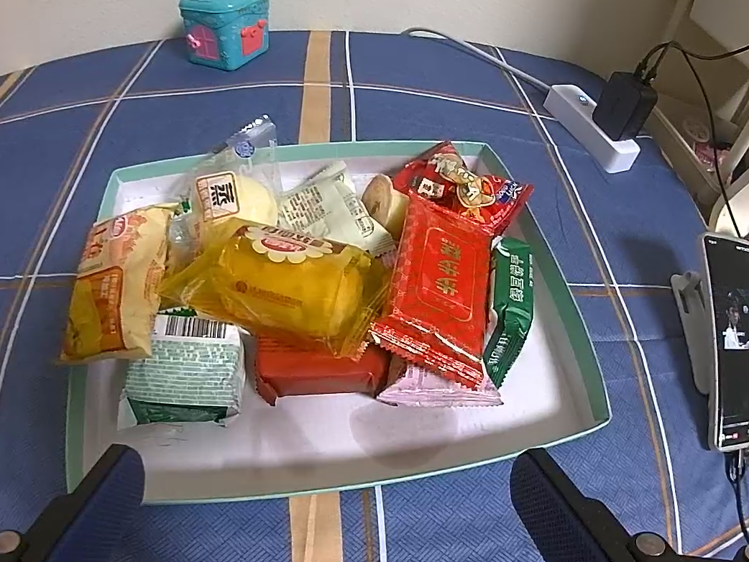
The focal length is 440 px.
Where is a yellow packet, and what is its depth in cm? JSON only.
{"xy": [293, 287], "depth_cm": 19.6}
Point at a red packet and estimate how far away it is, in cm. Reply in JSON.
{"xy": [433, 323], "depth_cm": 20.1}
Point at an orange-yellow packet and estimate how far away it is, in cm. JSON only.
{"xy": [113, 303], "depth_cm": 18.9}
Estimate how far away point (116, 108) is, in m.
0.37
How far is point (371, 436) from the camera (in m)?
0.23
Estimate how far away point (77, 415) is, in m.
0.21
